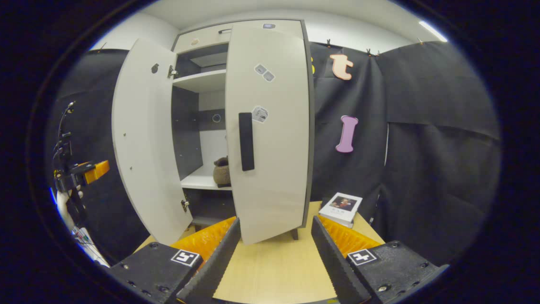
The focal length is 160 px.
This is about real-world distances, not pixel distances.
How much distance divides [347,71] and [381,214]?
4.521 ft

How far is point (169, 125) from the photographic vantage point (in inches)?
17.63

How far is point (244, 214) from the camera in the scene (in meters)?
0.435

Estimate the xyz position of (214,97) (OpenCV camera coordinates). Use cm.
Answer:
(-28.9, -32.0, 70.2)

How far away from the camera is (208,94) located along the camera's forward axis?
2.276 ft

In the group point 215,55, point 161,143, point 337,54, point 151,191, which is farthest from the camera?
point 337,54

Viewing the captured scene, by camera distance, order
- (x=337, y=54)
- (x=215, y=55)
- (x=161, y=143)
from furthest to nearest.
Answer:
(x=337, y=54) → (x=215, y=55) → (x=161, y=143)

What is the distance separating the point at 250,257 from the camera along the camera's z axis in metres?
0.464

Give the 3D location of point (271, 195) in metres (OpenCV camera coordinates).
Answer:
(0.004, 0.155, 0.458)

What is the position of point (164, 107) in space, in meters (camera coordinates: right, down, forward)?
(-0.360, -0.175, 0.404)

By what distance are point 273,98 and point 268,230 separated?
0.498 metres

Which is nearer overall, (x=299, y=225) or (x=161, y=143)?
(x=161, y=143)

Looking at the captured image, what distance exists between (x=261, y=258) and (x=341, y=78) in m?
1.324

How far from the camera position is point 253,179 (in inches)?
16.84

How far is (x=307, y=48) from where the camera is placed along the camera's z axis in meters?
0.393

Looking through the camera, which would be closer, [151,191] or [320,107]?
[151,191]

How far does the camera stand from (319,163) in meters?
1.056

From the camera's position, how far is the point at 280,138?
43.4 cm

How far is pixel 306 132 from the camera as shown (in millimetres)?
454

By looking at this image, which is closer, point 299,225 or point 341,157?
point 299,225

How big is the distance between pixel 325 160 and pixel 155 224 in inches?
41.96

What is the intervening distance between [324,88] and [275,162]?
2.744ft

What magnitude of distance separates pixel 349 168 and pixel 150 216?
1211 millimetres
